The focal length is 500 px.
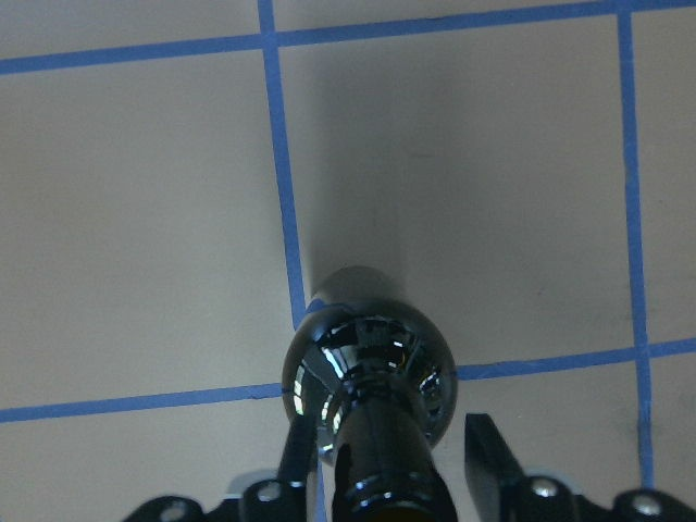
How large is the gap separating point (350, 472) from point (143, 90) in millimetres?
302

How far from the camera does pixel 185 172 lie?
341 millimetres

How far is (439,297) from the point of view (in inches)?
13.93

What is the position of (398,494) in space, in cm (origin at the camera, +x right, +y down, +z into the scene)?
(1.0, 5.2, 11.3)

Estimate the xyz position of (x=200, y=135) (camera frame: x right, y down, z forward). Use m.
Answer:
(-0.102, -0.084, 0.339)

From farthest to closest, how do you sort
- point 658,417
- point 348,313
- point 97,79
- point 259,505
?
point 658,417
point 97,79
point 348,313
point 259,505

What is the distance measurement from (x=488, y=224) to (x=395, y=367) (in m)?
0.195

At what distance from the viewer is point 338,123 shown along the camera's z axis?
34.0cm

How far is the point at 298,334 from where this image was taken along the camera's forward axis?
209 millimetres

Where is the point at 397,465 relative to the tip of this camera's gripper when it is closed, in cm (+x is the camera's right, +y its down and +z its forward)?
(-0.1, -0.8, -3.7)

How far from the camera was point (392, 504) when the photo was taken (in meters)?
0.111

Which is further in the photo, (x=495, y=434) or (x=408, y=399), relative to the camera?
(x=408, y=399)

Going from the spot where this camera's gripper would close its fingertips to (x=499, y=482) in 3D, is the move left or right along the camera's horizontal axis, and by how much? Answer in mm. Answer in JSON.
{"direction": "right", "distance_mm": 23}

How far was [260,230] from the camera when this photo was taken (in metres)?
0.346

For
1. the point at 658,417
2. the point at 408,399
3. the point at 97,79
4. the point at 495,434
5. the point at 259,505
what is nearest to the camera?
the point at 259,505

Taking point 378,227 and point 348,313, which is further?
point 378,227

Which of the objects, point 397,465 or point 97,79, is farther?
point 97,79

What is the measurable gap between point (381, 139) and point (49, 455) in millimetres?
324

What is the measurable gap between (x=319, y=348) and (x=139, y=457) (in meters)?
0.243

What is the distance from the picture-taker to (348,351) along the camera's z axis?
0.188 m

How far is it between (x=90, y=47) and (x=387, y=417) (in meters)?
0.319

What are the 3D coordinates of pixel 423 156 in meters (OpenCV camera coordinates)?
(0.048, -0.071, 0.344)

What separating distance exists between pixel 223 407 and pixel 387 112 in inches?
9.28

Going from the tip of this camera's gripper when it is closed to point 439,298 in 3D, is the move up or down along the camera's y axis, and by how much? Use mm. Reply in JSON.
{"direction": "up", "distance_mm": 31}

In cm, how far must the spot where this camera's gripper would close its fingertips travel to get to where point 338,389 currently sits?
2.9

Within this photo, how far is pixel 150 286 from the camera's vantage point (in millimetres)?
348

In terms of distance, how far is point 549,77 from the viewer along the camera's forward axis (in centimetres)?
34.1
